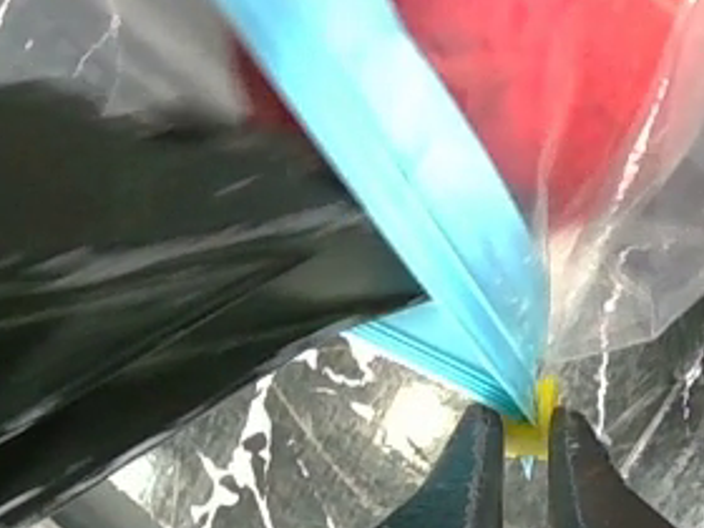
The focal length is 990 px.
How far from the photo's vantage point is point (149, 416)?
0.124 metres

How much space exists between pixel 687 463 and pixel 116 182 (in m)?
0.150

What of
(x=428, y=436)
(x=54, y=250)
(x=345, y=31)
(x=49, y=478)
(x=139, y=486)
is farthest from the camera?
(x=139, y=486)

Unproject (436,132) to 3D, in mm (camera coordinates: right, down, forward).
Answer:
(9, -14, 107)

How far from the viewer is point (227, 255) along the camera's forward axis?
9.7 centimetres

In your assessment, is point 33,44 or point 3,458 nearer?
point 3,458

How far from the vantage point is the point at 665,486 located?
0.198 meters

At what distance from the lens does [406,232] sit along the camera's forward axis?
0.350 feet

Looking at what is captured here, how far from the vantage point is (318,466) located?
244mm

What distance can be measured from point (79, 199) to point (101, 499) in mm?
219

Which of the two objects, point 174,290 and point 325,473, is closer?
point 174,290

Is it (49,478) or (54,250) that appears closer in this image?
(54,250)

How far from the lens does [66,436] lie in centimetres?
12.0

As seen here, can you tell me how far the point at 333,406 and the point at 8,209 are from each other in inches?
6.72

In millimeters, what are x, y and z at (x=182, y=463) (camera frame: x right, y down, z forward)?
(-43, 52, 267)

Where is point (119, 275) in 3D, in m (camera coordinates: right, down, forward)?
(-0.019, 0.001, 0.088)

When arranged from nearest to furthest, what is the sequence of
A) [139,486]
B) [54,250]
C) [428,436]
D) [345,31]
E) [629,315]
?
[54,250], [345,31], [629,315], [428,436], [139,486]

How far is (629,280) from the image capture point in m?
0.196

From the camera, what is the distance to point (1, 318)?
9.7cm

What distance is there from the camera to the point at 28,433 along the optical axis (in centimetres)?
11.8
